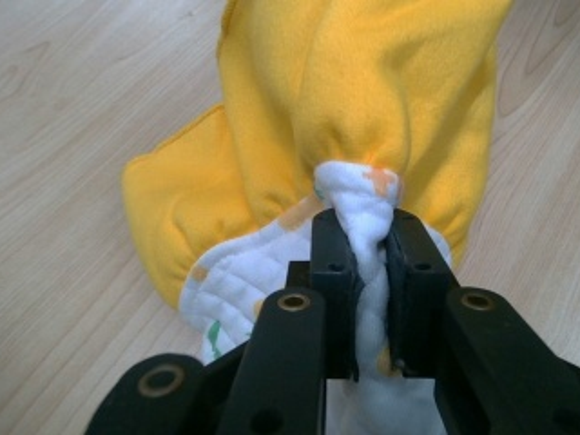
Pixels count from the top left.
How far apart are the point at <499, 254> and the point at <178, 44> in real space, point to point? around 23.9 centimetres
What is the distance between the camera and the point at <499, 254>? around 20.2 centimetres
Quick check: how far is the point at <392, 343> from the point at <267, 263>? around 5.4 centimetres
is the point at <178, 44> further away than 10 centimetres from cam
Return a boolean. true
how far away is the point at <267, 263> from the camera in this shot around 12.9 centimetres
Which is nearer to the camera, would you say: the point at <38, 24> or the point at <570, 316>? the point at <570, 316>
Which one's nearer, the point at <392, 343> or the point at <564, 80>? the point at <392, 343>
